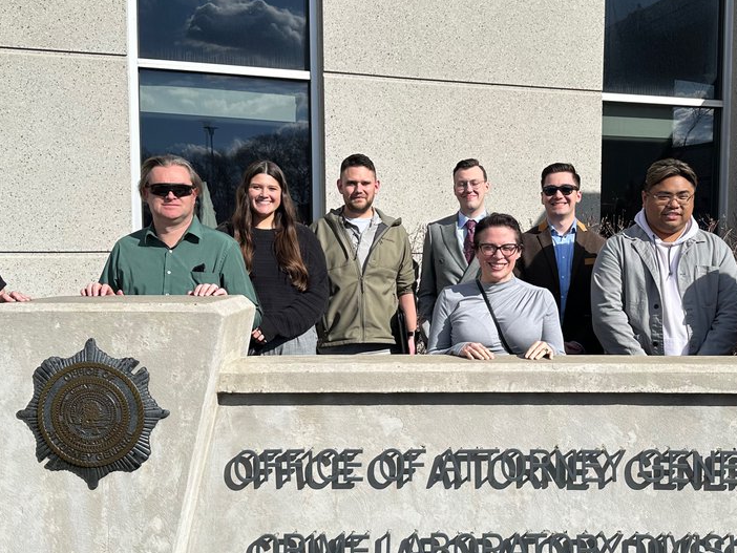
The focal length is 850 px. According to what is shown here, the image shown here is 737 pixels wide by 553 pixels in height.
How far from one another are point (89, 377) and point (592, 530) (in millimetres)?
1866

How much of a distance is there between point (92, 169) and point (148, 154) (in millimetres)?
400

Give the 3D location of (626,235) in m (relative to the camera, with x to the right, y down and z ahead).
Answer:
(1.12, -0.18, 3.60)

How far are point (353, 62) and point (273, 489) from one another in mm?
4077

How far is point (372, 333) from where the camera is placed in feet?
14.3

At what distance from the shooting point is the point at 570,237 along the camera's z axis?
418 cm

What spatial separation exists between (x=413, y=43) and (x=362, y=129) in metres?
0.77

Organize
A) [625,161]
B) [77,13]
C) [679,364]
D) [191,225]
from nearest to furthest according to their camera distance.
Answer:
[679,364] < [191,225] < [77,13] < [625,161]

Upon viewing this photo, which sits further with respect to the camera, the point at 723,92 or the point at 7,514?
the point at 723,92

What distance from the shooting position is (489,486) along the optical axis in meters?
3.04

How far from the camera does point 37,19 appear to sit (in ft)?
19.6

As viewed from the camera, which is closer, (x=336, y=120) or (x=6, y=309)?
(x=6, y=309)

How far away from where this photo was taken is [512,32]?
262 inches

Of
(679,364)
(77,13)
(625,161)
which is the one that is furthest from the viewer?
(625,161)

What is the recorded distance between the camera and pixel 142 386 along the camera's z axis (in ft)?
9.92

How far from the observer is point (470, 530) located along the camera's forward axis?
9.95 feet

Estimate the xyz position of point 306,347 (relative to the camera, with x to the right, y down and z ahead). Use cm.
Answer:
(-30, 35, 414)

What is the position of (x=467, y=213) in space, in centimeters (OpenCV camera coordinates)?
(55, -35, 464)

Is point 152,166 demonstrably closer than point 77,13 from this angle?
Yes

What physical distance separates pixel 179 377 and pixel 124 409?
0.70 ft

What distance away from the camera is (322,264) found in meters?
4.07

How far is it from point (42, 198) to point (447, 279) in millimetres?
3016

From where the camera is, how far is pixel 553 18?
6.71 metres
